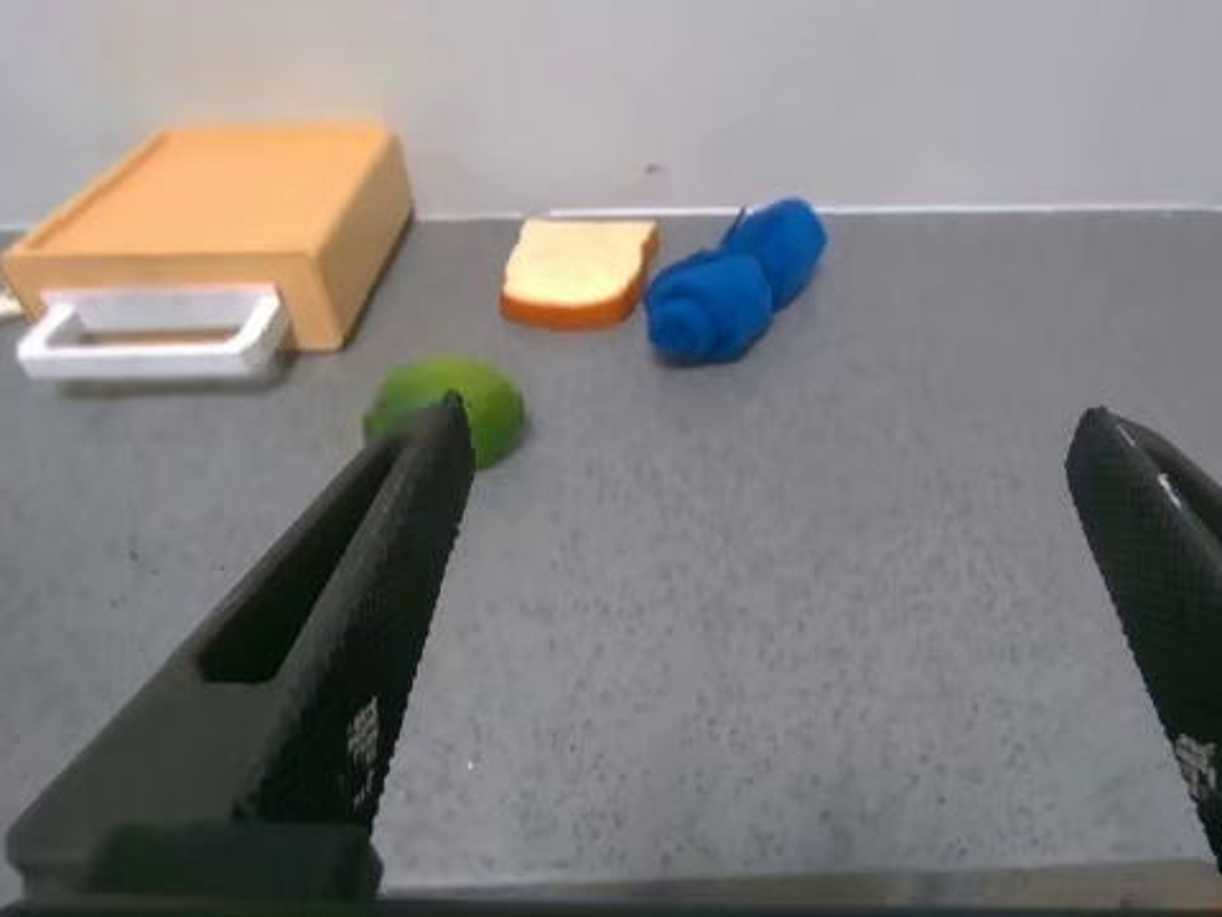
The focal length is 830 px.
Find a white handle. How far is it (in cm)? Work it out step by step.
Pixel: (222, 306)
Opposite edges: (23, 338), (285, 331)
Size in the image = sqrt((285 - 23)**2 + (338 - 331)**2) = 262 px
Real size ~ 15.4 cm
Distance = focal length * real size / size in the image = 830 * 15.4 / 262 = 48.8 cm
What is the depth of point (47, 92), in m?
0.64
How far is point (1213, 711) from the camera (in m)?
0.09
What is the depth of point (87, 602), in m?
0.41
